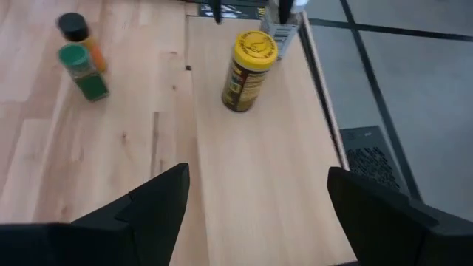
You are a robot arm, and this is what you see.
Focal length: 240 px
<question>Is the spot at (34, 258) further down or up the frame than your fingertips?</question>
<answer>Down</answer>
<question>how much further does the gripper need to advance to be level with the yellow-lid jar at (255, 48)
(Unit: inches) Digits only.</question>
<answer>6.8</answer>
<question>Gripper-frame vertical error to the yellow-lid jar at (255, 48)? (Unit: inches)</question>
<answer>up 2.1</answer>
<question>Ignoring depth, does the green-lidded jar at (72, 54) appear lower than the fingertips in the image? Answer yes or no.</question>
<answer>No</answer>
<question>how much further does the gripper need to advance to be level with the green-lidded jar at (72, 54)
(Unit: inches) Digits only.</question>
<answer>12.0</answer>
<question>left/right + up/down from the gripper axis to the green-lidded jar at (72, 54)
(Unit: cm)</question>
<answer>left 27.5, up 4.3</answer>
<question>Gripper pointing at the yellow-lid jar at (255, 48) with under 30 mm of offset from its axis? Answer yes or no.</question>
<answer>No</answer>
